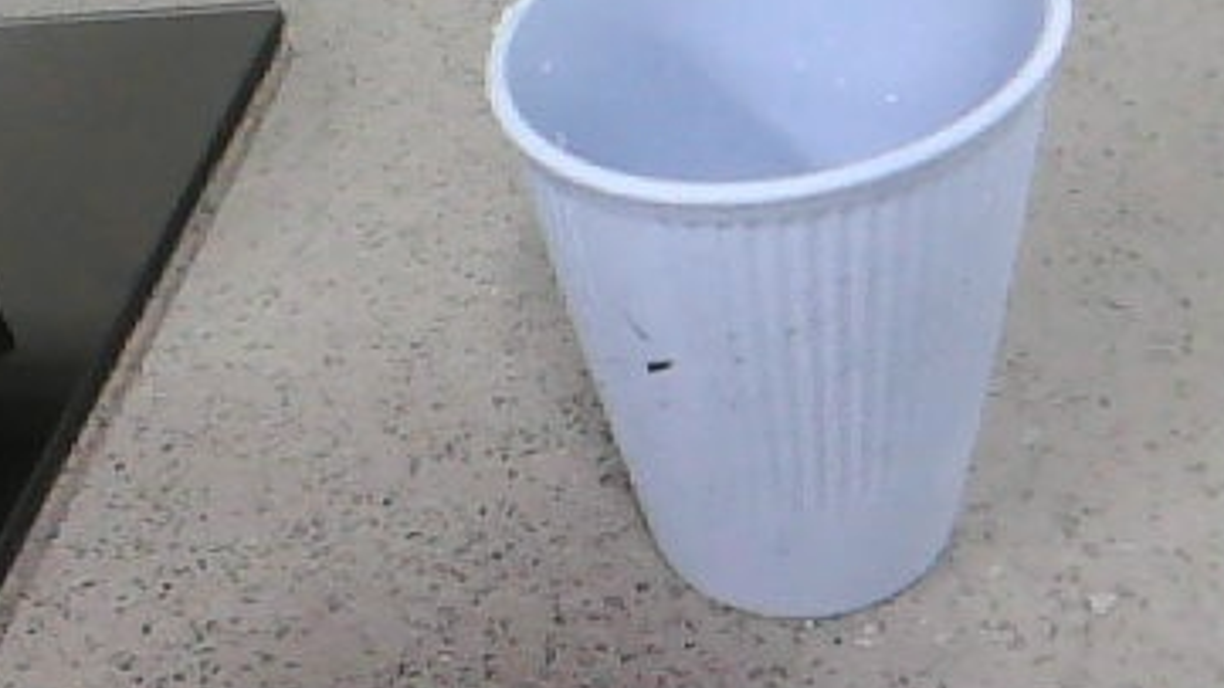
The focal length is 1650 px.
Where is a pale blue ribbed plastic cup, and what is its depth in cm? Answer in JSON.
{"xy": [774, 89], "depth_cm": 29.8}
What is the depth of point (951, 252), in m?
0.24
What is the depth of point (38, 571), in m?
0.36
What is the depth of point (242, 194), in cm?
44.7
